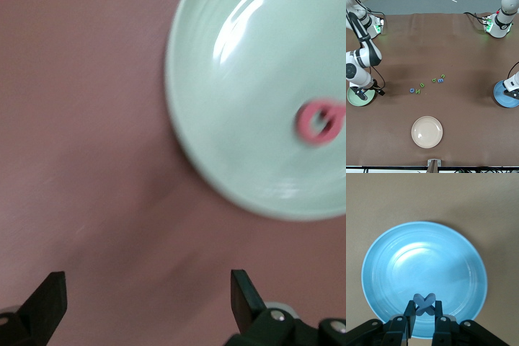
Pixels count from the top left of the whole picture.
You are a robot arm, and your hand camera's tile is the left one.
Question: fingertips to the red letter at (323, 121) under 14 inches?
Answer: yep

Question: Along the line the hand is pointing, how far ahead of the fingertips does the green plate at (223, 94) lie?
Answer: 1.9 inches

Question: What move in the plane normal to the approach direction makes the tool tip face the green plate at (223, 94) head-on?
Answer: 2.0 inches to the right; 4.4 inches up

